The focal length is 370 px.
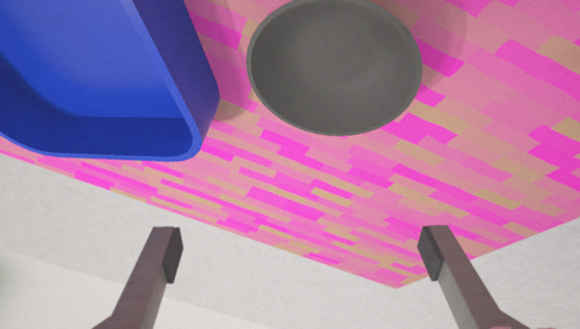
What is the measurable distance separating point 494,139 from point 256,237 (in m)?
0.32

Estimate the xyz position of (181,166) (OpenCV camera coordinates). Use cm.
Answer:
(-11.3, 0.2, 38.7)

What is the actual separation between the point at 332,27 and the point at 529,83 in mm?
131

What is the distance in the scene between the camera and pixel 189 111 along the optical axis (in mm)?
245

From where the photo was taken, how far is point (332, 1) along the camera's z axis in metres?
0.20

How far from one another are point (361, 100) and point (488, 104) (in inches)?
3.40

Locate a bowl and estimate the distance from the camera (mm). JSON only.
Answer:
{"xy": [334, 66], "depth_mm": 247}

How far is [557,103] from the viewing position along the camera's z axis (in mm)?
245

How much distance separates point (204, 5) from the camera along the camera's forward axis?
233 mm

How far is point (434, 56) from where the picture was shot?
23.3cm

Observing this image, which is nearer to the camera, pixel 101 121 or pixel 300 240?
pixel 101 121

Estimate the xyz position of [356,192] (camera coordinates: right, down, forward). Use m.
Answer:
(0.066, 0.028, 0.369)

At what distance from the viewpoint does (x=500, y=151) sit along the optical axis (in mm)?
289

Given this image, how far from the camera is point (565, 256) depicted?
202.1 centimetres

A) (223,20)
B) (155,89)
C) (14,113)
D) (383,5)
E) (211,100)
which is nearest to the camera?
(383,5)

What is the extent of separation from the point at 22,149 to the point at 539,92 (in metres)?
0.50

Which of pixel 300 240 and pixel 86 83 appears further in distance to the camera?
pixel 300 240

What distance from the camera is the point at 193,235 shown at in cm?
270.6

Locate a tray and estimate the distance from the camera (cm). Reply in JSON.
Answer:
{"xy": [104, 79], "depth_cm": 29.9}
